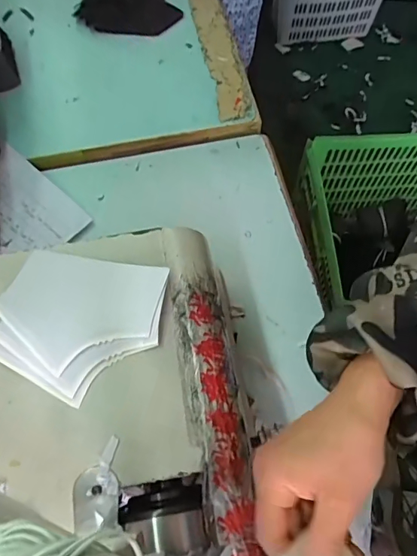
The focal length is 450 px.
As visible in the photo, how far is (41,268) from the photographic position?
0.412m

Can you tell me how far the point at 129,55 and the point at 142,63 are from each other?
0.030 metres

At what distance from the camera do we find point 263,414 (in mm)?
491

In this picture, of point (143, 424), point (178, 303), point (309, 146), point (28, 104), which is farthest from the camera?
point (309, 146)

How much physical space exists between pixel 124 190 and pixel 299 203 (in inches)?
30.02

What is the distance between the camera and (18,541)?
0.548 ft

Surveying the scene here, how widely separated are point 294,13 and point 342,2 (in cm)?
22.3

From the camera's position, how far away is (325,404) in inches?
11.71

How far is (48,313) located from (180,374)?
12.7 cm

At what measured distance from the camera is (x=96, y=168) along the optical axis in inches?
25.35

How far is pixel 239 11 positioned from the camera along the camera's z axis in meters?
0.864

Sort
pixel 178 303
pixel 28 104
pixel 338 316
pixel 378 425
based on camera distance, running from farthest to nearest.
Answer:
1. pixel 28 104
2. pixel 178 303
3. pixel 338 316
4. pixel 378 425

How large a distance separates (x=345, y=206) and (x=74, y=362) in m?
1.250

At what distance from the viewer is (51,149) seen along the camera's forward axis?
0.691m

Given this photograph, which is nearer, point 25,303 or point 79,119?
point 25,303

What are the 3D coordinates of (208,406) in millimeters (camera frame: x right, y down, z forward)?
(0, 104, 359)

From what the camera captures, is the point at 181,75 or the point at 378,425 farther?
the point at 181,75

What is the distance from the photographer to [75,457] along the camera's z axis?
1.143 feet

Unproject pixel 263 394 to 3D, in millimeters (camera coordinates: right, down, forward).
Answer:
(62, 131, 500)

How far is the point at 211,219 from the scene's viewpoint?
1.999 feet

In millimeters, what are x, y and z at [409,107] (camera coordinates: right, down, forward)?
(808, -686, 1811)

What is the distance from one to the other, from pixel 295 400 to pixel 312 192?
0.781 metres

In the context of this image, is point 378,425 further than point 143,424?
No
